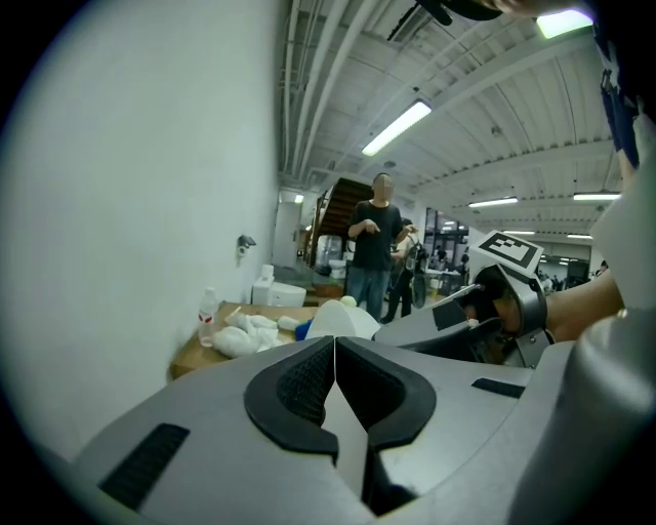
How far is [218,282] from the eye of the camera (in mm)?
758

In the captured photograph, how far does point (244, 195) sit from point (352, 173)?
266.2 centimetres

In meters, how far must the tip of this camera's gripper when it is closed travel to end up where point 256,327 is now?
0.579

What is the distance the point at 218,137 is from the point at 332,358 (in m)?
0.867

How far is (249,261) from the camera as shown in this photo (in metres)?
1.521

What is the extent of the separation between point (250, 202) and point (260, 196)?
0.484 meters

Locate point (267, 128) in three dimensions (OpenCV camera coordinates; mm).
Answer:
(-654, -1332, 1206)

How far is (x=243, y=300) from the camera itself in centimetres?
132.6

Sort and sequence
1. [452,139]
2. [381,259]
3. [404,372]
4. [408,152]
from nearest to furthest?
[404,372], [381,259], [452,139], [408,152]

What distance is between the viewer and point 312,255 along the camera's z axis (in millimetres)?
4986

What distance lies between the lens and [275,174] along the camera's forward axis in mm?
2591

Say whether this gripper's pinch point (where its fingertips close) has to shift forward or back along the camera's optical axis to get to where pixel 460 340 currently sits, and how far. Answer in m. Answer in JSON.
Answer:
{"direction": "back", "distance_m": 0.022}

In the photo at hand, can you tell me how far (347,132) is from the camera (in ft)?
6.517

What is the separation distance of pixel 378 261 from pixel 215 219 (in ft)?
4.084

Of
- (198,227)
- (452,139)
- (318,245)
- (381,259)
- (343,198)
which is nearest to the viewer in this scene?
(198,227)

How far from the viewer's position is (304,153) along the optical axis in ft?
7.214

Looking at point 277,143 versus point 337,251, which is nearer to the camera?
point 277,143

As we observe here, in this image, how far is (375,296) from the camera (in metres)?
1.422

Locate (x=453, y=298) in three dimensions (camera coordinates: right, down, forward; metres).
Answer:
(0.097, 0.030, 0.104)

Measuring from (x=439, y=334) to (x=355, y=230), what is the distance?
4.303 feet

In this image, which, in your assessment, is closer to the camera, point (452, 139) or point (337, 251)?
point (452, 139)

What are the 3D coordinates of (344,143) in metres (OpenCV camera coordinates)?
(0.215, -2.001, 2.247)

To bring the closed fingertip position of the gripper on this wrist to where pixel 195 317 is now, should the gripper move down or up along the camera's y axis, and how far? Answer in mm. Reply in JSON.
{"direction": "down", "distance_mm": 181}

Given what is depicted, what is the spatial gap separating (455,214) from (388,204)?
13.645ft

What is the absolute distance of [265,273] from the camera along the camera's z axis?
4.247ft

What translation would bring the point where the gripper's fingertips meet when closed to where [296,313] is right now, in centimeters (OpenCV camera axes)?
(-21.8, 25.6, 76.9)

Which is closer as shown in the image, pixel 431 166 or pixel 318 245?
pixel 431 166
